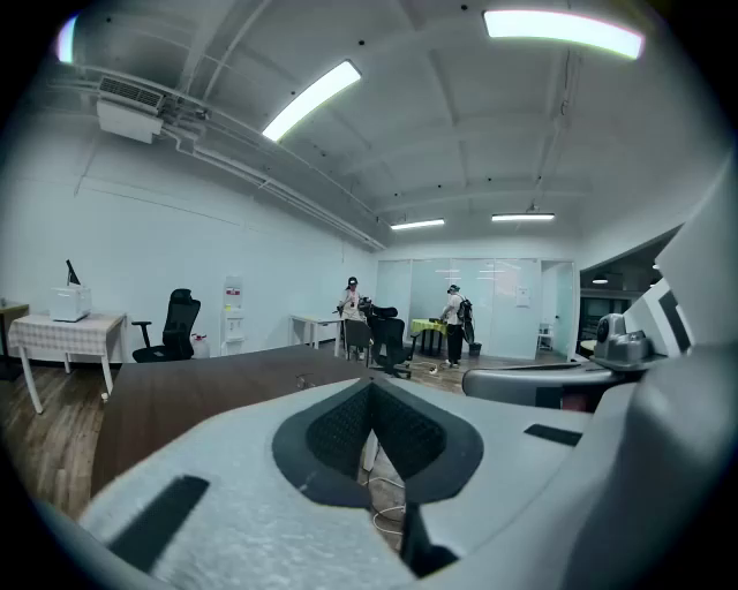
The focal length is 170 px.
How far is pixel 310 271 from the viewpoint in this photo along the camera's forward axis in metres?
3.468

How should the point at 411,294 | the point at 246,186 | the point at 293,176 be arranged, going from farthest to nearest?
the point at 411,294
the point at 293,176
the point at 246,186

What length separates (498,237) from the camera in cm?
362.7

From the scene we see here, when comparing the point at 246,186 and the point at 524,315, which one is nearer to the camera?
the point at 246,186

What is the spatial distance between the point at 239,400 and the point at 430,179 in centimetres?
422.0

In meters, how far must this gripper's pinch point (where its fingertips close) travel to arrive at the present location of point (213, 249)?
2.886

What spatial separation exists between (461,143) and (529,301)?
3.560m

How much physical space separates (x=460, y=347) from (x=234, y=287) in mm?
3920

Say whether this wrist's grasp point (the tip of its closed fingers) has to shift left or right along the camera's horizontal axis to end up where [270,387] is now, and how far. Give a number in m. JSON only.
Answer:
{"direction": "left", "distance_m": 0.430}

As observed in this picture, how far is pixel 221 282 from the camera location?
80.26 inches

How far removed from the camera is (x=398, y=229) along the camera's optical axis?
16.597 feet

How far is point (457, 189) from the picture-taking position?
312.5cm

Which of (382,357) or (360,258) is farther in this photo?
(360,258)

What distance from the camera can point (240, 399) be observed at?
1.644ft

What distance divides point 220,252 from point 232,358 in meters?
2.013

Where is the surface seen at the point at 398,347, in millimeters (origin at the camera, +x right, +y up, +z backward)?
(364, -687, -2093)

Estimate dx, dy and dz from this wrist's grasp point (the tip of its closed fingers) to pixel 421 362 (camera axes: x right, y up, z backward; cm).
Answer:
(96.6, -125.7, -293.7)

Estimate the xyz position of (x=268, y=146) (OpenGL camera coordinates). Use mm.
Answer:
(-1509, 2179, -1941)

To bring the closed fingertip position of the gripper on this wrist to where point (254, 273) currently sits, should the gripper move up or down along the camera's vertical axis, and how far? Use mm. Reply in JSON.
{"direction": "up", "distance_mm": 347}

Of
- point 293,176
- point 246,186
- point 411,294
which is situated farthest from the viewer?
point 411,294

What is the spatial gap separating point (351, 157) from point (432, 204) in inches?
88.56

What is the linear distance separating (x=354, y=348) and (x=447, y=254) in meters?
3.285

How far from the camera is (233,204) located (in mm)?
2076

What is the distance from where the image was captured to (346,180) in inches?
134.17

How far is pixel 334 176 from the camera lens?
125.79 inches

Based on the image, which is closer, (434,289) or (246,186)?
(246,186)

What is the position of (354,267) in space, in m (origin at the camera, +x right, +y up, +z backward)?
(-0.395, 0.666, -4.721)
